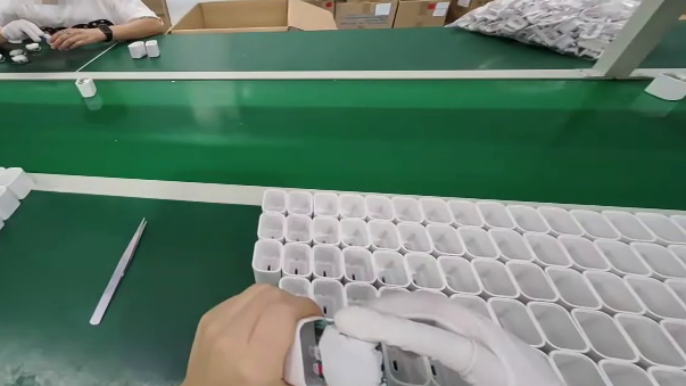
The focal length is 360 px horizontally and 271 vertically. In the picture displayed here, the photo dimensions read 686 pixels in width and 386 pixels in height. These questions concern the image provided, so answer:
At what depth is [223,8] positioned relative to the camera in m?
1.26

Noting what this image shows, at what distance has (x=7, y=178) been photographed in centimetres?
40.0

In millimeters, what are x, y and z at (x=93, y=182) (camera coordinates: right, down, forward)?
(-332, -7, 431)

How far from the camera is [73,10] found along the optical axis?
82.5 centimetres

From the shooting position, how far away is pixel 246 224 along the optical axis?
0.45 meters

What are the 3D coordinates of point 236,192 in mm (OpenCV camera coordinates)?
(-123, 3, 427)

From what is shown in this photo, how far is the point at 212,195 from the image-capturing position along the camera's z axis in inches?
16.56

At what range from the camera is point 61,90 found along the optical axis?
37.60 inches

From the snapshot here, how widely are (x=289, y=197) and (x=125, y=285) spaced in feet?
0.72

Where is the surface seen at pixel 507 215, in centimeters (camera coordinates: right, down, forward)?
(16.1, 2.5, 46.7)

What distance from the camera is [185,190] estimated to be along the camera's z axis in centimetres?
41.1

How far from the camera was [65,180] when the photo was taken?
438mm

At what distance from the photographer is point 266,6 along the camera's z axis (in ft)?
4.20

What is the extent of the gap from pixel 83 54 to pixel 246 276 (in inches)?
43.05
